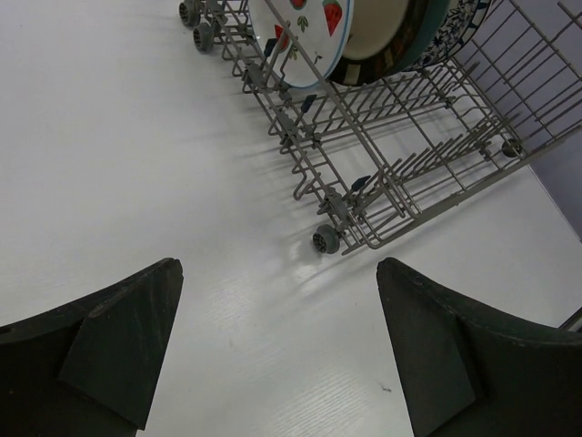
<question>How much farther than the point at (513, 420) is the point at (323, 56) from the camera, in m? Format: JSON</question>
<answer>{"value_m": 0.327}</answer>
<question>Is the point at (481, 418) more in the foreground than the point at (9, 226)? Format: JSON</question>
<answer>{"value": true}</answer>
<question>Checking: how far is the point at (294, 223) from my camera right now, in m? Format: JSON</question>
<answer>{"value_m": 0.436}</answer>
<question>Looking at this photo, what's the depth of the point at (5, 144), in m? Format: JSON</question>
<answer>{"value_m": 0.347}</answer>
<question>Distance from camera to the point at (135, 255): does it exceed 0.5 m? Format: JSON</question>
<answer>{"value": false}</answer>
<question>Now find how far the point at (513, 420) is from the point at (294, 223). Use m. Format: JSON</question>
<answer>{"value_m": 0.376}</answer>
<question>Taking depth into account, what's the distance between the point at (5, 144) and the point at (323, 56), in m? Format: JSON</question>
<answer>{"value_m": 0.337}</answer>
